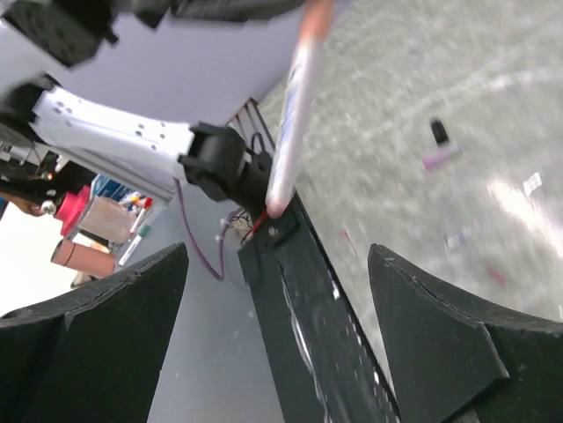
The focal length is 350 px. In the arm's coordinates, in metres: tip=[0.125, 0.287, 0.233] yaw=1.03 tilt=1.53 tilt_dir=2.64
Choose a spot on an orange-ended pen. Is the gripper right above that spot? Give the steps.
Orange-ended pen: pixel (315, 21)
Going straight down, the gripper lands at: (461, 351)
Offset right in the picture ~ 0.054 m (measured parallel to the ground, though from here the point appears left of the landing spot)
Offset up in the picture ~ 0.075 m
Picture right, in the arm's axes = (cos(yaw), sin(yaw)) = (cos(1.03), sin(1.03)) = (0.515, 0.857)
Picture up, in the arm's axes = (-sin(yaw), cos(yaw)) = (-0.857, 0.515)
Move = offset right * picture right + offset up * picture up = 0.054 * (0.515, 0.857) + 0.075 * (-0.857, 0.515) = (-0.036, 0.085) m
New position = tip + move = (0.125, 0.287) + (-0.036, 0.085) = (0.089, 0.372) m
Length of the move = sqrt((-0.036)**2 + 0.085**2) = 0.092 m
Lined up (within 0.02 m)? 0.092 >= 0.02, so no
